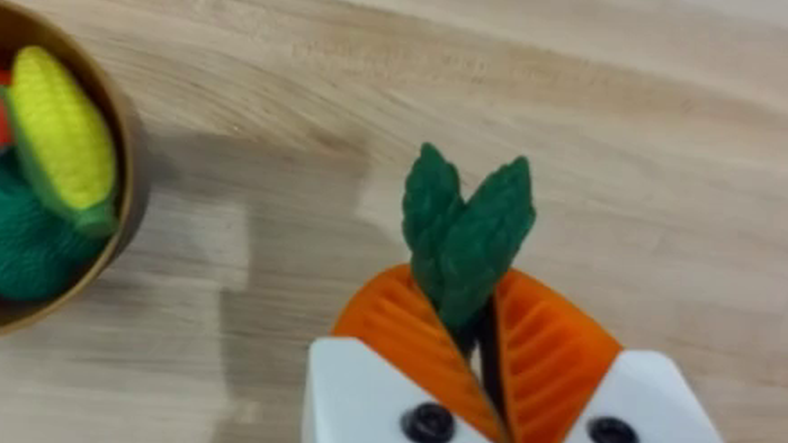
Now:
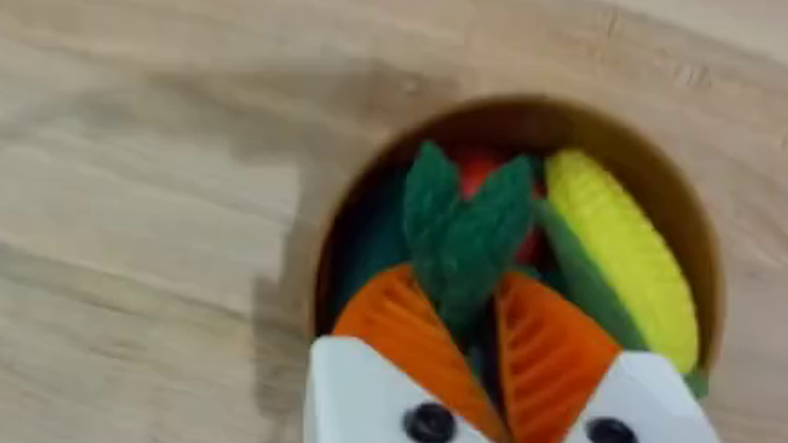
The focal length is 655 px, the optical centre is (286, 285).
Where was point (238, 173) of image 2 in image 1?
out of view
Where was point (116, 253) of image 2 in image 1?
out of view
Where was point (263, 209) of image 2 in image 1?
out of view
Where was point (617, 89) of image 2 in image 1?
[145, 10]
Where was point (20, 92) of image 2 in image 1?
out of view
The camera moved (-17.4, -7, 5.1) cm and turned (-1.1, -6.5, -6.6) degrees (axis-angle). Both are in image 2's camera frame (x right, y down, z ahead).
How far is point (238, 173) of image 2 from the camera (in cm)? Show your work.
Match in image 1: out of view, so can't triangulate
Depth by eye ≈ 30.4 cm
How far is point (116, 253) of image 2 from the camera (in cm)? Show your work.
Match in image 1: out of view, so can't triangulate
Depth by eye ≈ 30.4 cm
